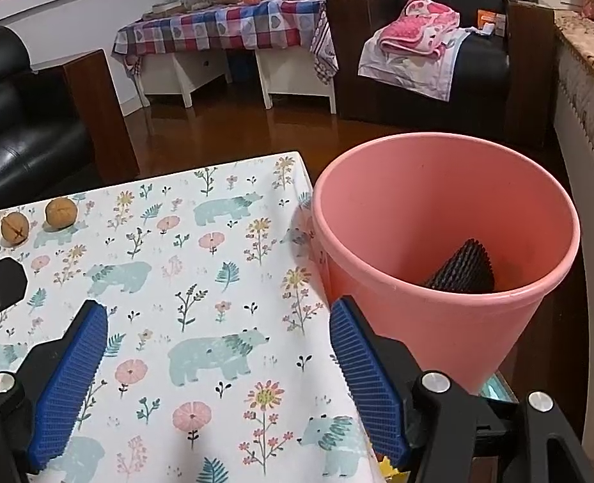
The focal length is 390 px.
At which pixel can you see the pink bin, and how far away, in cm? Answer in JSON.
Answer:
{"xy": [440, 240], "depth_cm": 41.7}

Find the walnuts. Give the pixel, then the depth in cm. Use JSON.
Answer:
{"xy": [15, 226], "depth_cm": 34.4}

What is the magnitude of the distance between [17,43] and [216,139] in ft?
3.40

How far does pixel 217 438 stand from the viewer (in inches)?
7.84

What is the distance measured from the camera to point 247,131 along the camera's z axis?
5.661 ft

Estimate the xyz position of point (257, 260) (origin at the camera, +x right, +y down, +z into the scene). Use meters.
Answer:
(-0.031, 0.015, 0.315)

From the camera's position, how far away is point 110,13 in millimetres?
1796

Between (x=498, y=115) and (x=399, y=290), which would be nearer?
(x=399, y=290)

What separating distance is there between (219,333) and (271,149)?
136.9 centimetres

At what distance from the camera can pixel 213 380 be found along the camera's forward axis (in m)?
0.23

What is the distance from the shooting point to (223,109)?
1993 millimetres

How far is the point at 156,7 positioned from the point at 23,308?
2342 millimetres

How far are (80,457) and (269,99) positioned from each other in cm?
189.0

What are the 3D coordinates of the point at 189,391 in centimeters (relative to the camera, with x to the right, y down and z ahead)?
(-6.2, 9.4, 22.6)

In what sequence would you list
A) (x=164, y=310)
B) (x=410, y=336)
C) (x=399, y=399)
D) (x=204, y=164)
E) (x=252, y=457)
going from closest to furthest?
(x=399, y=399) → (x=252, y=457) → (x=410, y=336) → (x=164, y=310) → (x=204, y=164)

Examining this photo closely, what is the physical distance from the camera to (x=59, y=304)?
0.946 feet

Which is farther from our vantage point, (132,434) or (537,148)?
(537,148)

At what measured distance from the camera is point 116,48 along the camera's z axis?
1914 mm

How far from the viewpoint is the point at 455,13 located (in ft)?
4.52
